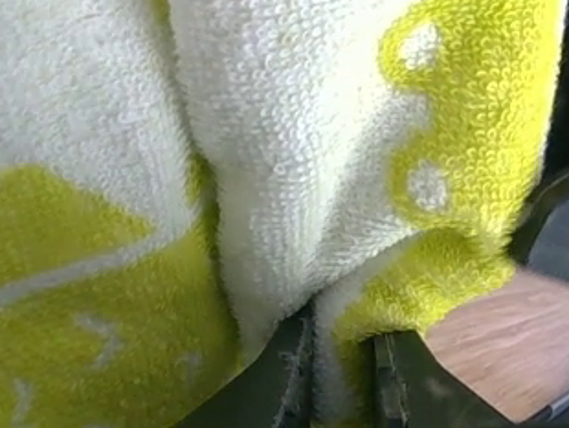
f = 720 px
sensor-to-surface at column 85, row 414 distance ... 13 cm
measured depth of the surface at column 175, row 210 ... 13 cm
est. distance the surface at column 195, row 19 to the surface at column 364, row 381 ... 7 cm
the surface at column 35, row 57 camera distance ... 11 cm
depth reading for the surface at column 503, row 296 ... 29 cm
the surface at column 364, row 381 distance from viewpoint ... 14 cm
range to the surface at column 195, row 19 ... 11 cm
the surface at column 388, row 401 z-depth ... 9 cm
